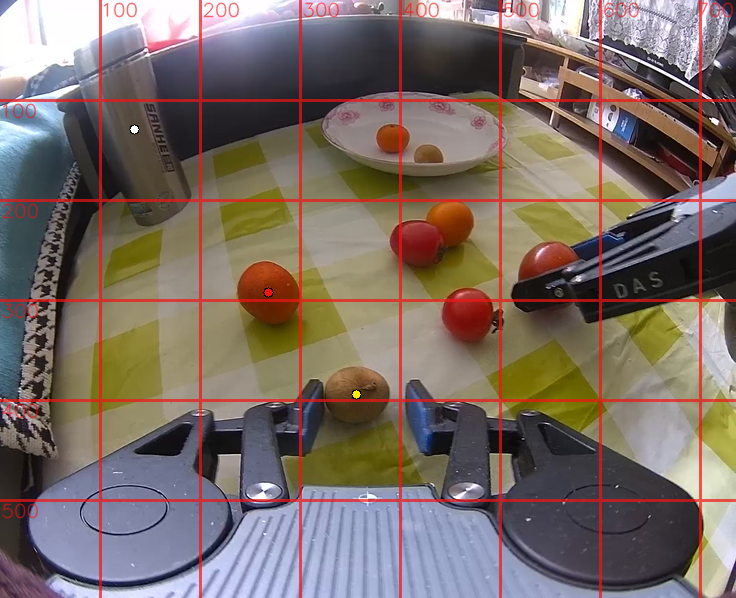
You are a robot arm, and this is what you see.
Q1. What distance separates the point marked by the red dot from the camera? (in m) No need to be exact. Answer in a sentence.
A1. I'd estimate 0.17 metres.

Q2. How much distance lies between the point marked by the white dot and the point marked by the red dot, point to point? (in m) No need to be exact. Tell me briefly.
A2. ~0.19 metres

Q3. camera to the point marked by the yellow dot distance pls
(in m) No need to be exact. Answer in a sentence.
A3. It's 0.14 metres away.

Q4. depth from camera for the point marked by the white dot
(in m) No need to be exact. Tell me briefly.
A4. About 0.20 metres from the camera.

